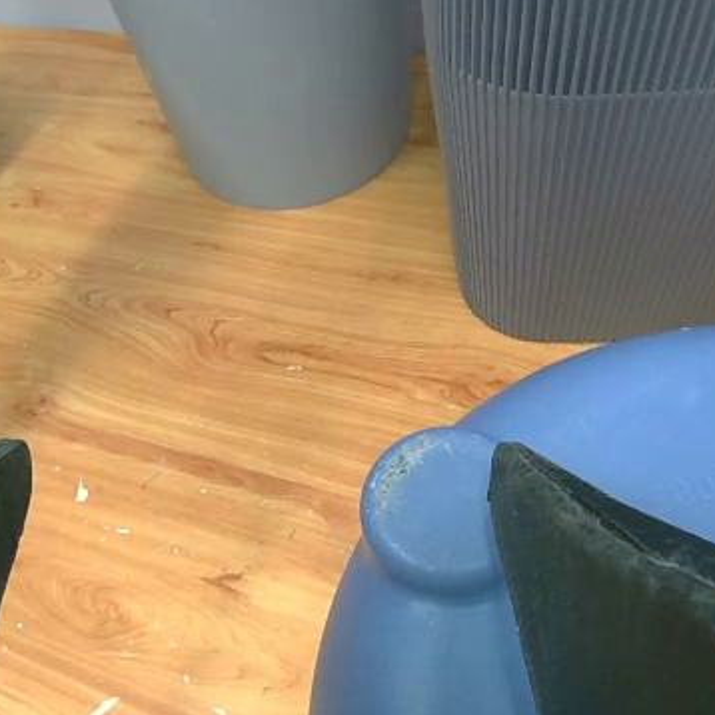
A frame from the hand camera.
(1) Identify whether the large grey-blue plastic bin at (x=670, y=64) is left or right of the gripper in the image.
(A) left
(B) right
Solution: B
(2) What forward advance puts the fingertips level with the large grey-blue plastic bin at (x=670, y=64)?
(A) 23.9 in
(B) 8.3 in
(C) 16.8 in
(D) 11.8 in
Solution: B
